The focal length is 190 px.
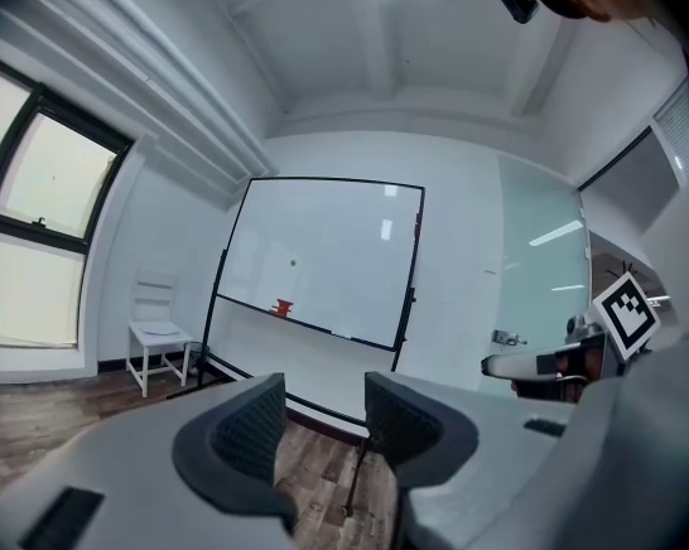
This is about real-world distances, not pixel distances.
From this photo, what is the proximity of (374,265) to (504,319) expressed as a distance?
3.100 feet

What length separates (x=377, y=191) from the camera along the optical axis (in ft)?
3.591

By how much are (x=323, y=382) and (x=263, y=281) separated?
82.0 centimetres

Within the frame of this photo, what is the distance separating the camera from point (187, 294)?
1.441 meters

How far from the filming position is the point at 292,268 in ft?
3.591

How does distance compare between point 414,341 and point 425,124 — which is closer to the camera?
point 414,341

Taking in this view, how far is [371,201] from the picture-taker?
108.8 centimetres

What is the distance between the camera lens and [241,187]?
179.3cm

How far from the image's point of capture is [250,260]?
3.804 ft

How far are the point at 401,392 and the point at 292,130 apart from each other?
2.503 m

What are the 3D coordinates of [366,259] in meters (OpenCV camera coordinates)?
(0.119, -0.085, 1.028)

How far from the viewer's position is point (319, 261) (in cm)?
107.0

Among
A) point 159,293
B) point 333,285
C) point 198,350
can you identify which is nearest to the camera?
point 333,285

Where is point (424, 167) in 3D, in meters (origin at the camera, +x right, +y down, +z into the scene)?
(0.663, -0.881, 1.415)

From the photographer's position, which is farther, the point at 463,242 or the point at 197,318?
the point at 197,318

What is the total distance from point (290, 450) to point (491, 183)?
242.7 centimetres

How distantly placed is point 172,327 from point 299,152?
1.990 metres

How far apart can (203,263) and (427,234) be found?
6.463ft

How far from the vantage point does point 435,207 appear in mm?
1334

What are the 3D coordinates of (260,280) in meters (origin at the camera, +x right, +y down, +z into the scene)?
(-0.519, 0.033, 1.119)

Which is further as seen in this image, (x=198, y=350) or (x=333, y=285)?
(x=198, y=350)

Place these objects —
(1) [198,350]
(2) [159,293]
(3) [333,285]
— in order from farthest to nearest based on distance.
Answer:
(1) [198,350], (2) [159,293], (3) [333,285]

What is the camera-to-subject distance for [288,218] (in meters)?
1.162
